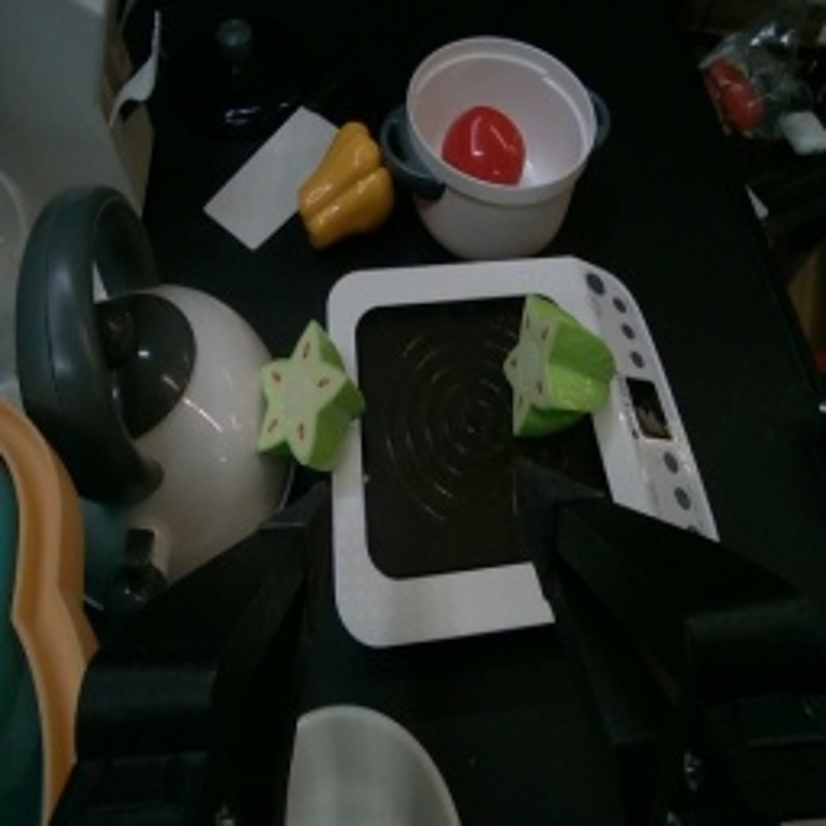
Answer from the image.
Operator: Which is farther away in this picture, the kettle at column 130, row 356 or the orange squash at column 350, row 188?
A. the kettle
B. the orange squash
Robot: B.
Operator: gripper aperture needed for the orange squash at column 350, row 188?
A. 2.9 cm
B. 5.6 cm
Robot: B.
